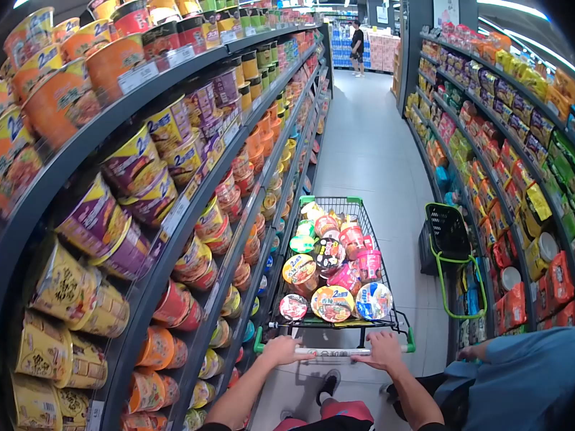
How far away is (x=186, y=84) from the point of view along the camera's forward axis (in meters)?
0.607

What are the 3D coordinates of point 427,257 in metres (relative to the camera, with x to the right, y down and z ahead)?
(1.074, 0.306, 1.428)

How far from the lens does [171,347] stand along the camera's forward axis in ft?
1.460

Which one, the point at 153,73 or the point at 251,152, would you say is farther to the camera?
the point at 251,152

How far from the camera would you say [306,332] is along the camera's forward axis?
1.435m

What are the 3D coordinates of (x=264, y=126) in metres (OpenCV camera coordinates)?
(-0.101, -0.416, 0.973)

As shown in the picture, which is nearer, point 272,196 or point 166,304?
point 166,304

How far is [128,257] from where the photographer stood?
32.8 centimetres

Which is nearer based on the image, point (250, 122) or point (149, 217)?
point (149, 217)

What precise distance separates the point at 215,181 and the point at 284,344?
1.634 feet

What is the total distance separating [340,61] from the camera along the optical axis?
168.05 inches

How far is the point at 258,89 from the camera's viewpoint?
0.802 m

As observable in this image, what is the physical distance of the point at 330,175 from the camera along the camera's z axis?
2309mm

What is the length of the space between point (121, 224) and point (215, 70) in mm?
595

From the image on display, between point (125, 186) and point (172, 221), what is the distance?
134 millimetres

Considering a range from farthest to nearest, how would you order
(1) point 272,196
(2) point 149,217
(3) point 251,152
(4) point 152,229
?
(1) point 272,196 → (3) point 251,152 → (4) point 152,229 → (2) point 149,217

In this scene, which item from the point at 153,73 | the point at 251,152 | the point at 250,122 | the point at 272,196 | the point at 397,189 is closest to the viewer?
the point at 153,73

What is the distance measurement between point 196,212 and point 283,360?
1.492 feet

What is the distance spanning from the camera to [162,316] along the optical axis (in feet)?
1.429

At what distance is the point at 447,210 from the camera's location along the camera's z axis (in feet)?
5.237

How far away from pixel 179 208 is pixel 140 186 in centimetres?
11.1

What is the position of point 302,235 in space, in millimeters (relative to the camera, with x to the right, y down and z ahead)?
(71, 94, 1016)

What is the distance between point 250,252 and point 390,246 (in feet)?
4.483
